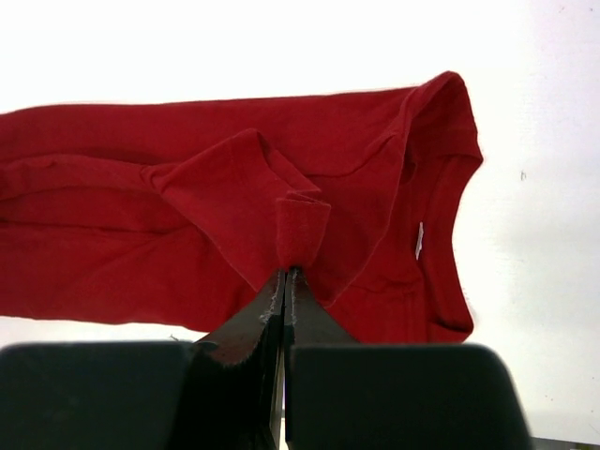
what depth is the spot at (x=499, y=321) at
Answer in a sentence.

Looking through the camera, the spot at (x=499, y=321) is about 33.0 cm away.

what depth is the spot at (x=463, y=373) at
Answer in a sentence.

Looking through the camera, the spot at (x=463, y=373) is about 3.2 cm away.

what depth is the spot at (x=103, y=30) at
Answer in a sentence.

Looking through the camera, the spot at (x=103, y=30) is about 34.7 cm away.

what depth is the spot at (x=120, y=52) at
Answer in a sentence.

Looking through the camera, the spot at (x=120, y=52) is about 34.8 cm away.

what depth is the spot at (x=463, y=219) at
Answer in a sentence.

Looking through the camera, the spot at (x=463, y=219) is about 31.9 cm away.

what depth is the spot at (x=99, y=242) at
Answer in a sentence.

Looking through the camera, the spot at (x=99, y=242) is about 38.8 cm away.

